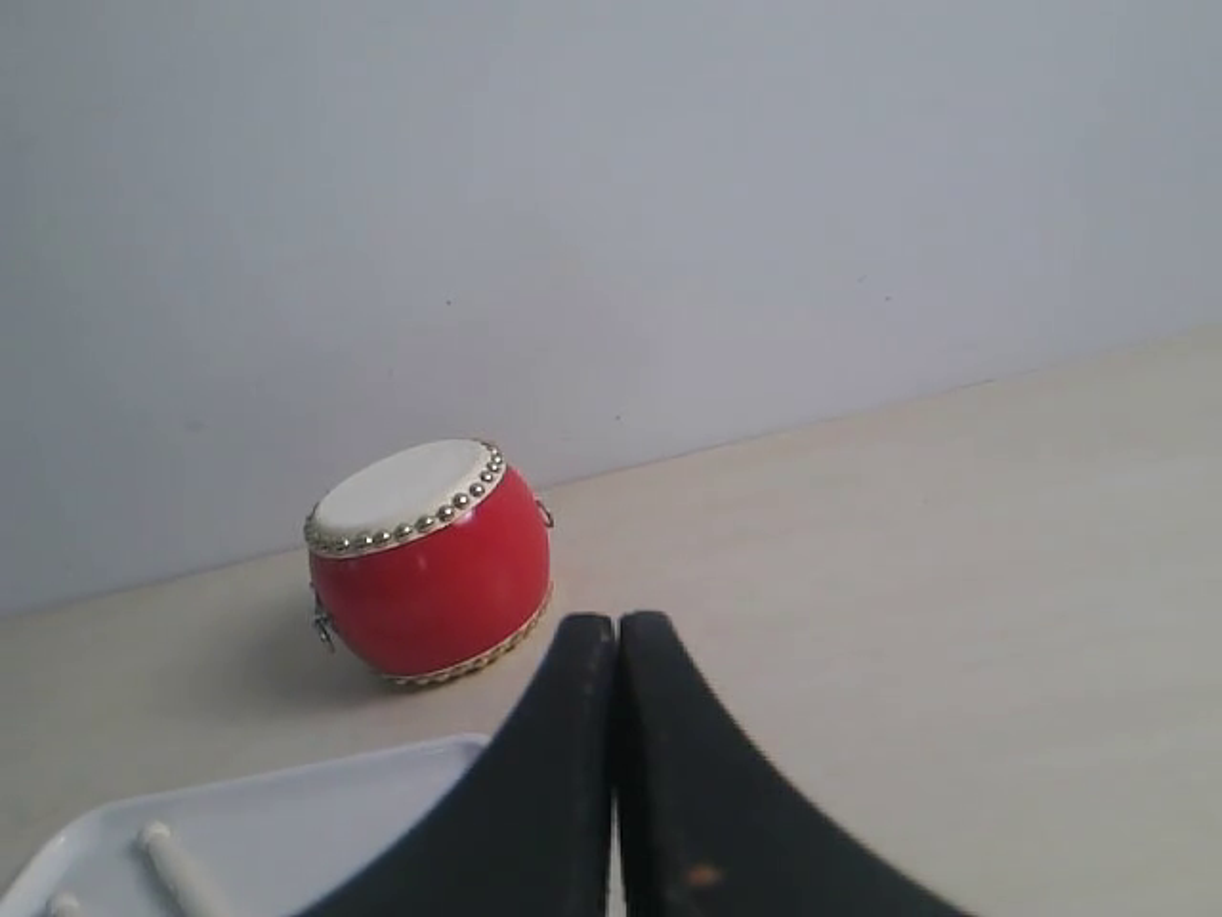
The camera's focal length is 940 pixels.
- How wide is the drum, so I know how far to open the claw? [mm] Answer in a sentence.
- I'd estimate 128 millimeters.
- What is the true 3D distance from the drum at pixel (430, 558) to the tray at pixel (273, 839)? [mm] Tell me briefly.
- 148 millimeters
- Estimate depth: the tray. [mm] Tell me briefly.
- Approximately 450 millimeters.
